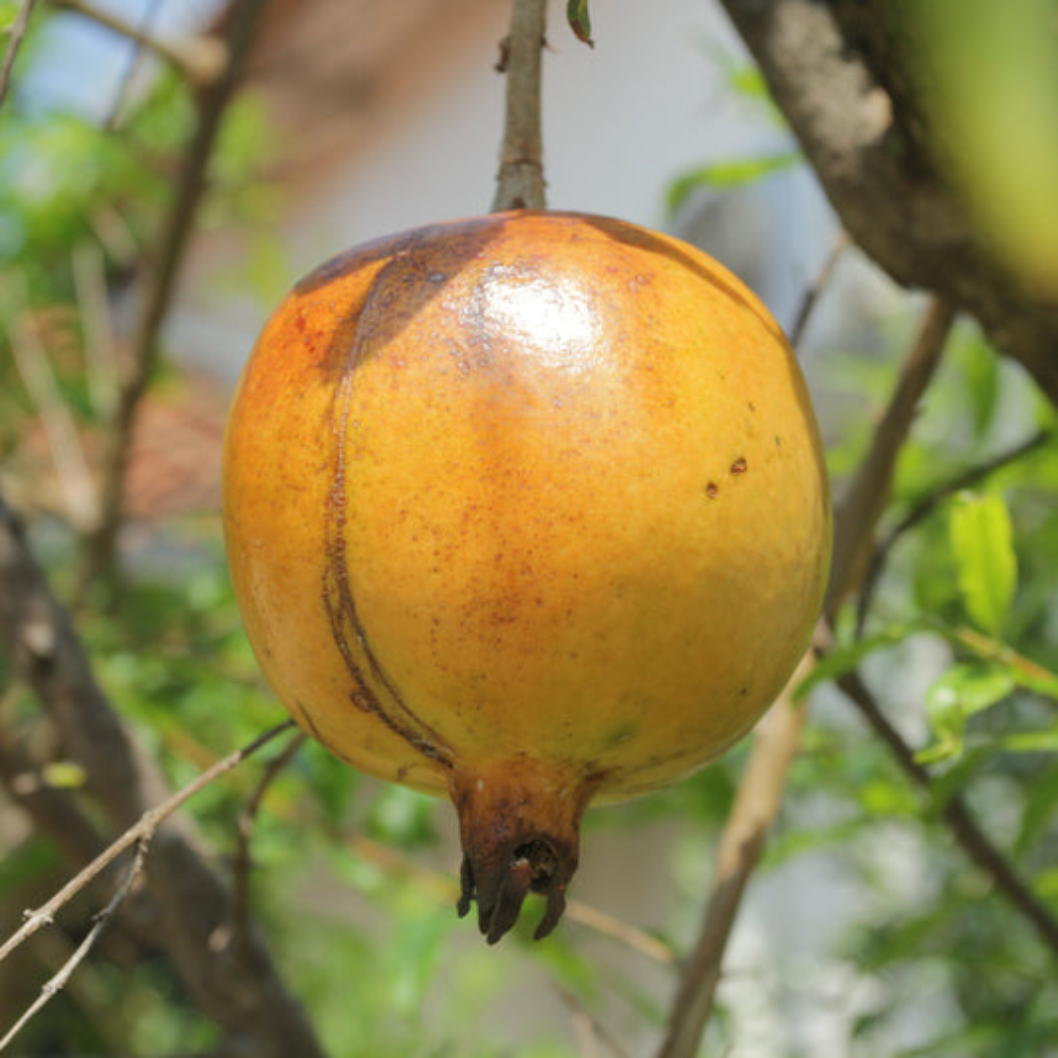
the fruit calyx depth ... 30.5 centimetres.
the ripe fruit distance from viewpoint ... 29.2 centimetres.
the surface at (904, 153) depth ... 36.0 centimetres.
